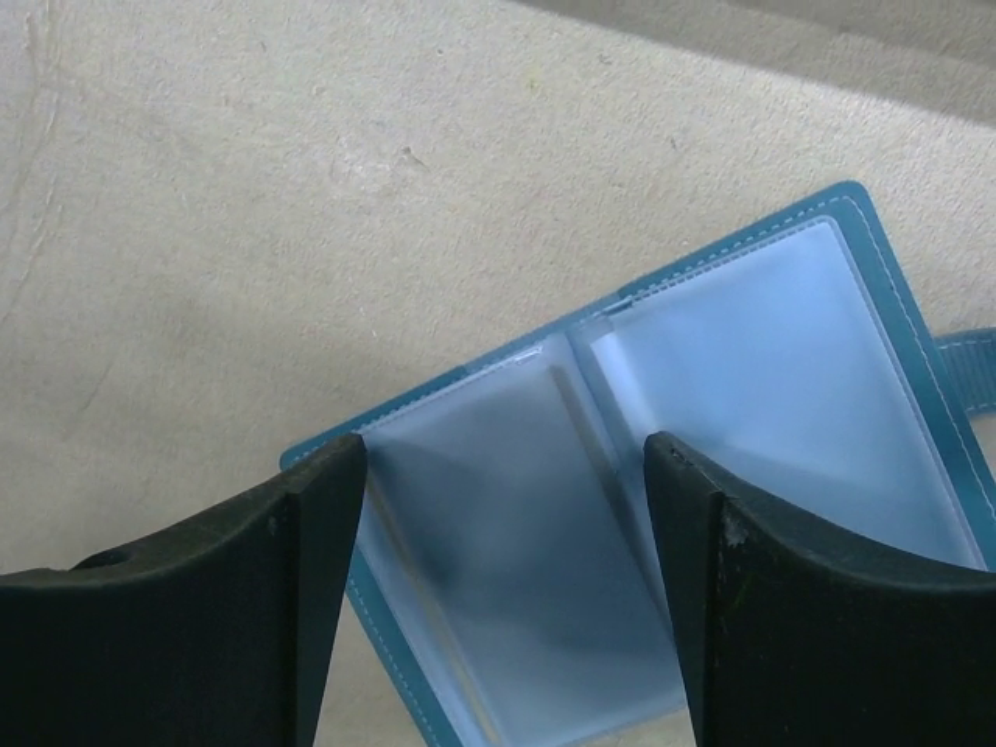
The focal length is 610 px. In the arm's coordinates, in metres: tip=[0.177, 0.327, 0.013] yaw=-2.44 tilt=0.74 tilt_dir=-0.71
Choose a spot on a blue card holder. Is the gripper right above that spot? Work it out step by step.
Blue card holder: pixel (506, 587)
Where the gripper would land: (508, 437)
Gap right in the image ≈ -0.001 m
Gap up in the image ≈ -0.042 m
Image right, in the arm's axes = (cos(yaw), sin(yaw)) = (cos(-2.44), sin(-2.44)) = (-0.764, -0.645)
Image up, in the arm's axes = (-sin(yaw), cos(yaw)) = (0.645, -0.764)
Move = gap right · image right + gap up · image up = -0.001 · (-0.764, -0.645) + (-0.042) · (0.645, -0.764) = (-0.026, 0.033) m
New position = tip + move = (0.177, 0.327) + (-0.026, 0.033) = (0.151, 0.360) m
Length of the move = √((-0.026)² + 0.033²) = 0.042 m
Lined up (within 0.02 m)? 0.042 ≥ 0.02, so no
